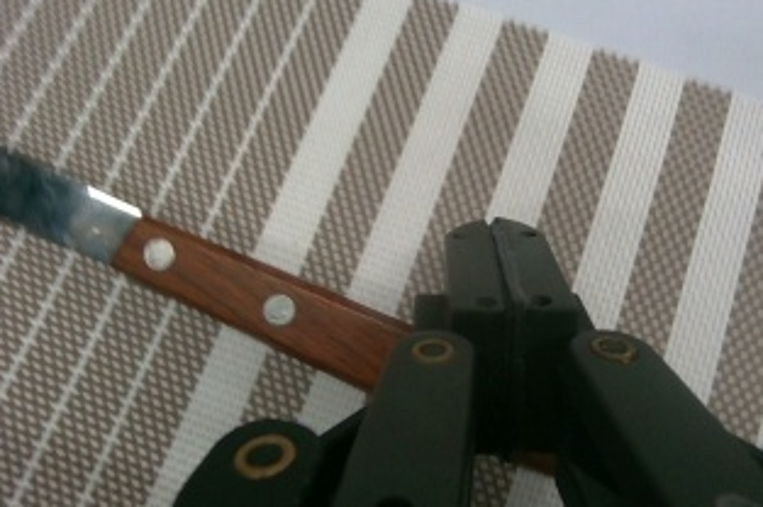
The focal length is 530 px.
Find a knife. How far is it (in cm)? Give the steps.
Location: (318, 325)
Opposite edges: (141, 281), (166, 225)
Apparent size = √((166 − 141)² + (281 − 225)²) = 61 px
True size ≈ 1.2 cm
Depth = focal length × true size ÷ apparent size = 530 × 1.2 ÷ 61 = 10.4 cm
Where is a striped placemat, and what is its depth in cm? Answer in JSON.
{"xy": [320, 113], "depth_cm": 12.2}
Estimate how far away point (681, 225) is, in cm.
11.7
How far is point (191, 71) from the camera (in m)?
0.124
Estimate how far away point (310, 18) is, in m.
0.127
